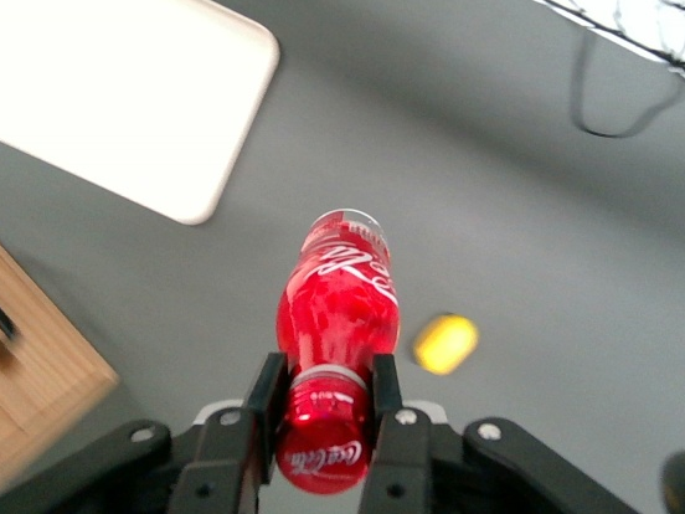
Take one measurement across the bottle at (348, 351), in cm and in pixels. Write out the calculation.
Actual size ≈ 3.4 cm
Edge pixels: (283, 351), (392, 351)
Size in pixels = 392 - 283 = 109 px
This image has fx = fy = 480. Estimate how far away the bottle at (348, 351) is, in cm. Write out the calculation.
Distance = focal length * actual size / size in pixels = 480 * 3.4 / 109 = 15.0 cm
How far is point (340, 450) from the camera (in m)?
0.11
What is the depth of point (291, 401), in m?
0.12
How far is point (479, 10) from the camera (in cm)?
60.2
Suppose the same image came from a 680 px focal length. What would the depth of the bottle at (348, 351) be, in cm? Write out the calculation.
Distance = focal length * actual size / size in pixels = 680 * 3.4 / 109 = 21.2 cm
